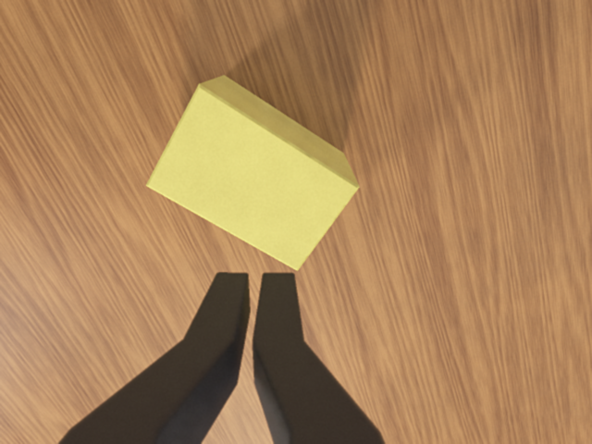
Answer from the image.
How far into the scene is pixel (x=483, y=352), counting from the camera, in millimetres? 230 mm
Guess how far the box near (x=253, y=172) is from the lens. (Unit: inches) 5.4 in
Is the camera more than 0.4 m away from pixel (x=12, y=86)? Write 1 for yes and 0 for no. 0
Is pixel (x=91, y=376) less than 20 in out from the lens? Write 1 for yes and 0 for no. 1
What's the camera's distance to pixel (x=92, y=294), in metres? 0.215 m
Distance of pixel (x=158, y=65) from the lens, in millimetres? 171 mm
